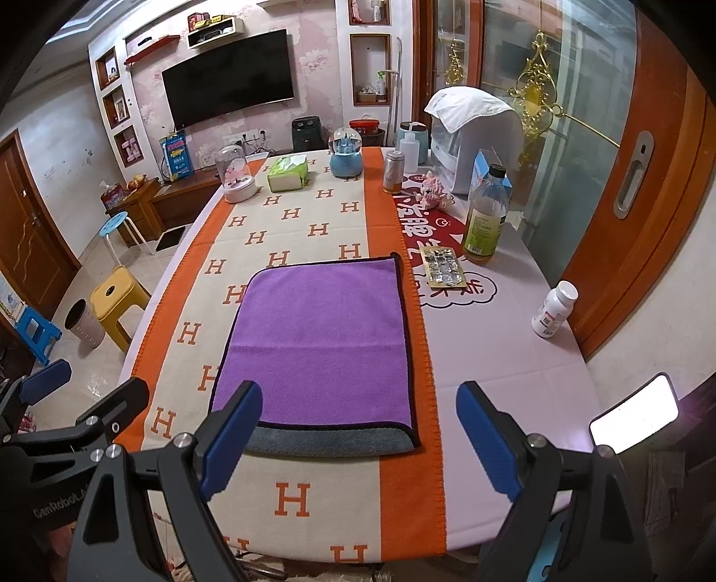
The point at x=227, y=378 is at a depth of 37.4 cm.
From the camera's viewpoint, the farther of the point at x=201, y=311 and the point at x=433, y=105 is the point at x=433, y=105.
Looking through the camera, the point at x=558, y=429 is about 30.1 cm away.
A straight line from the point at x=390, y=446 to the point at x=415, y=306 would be 23.2 cm long.
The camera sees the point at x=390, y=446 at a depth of 30.0 cm.
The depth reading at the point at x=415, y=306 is 44.9 cm.
